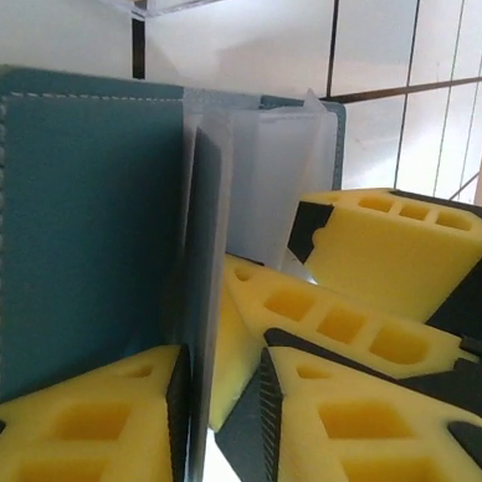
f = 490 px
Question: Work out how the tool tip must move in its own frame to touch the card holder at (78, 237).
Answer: 2.6 cm to the left, 2.6 cm up, 0.5 cm forward

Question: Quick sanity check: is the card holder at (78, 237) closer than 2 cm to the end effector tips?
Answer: no

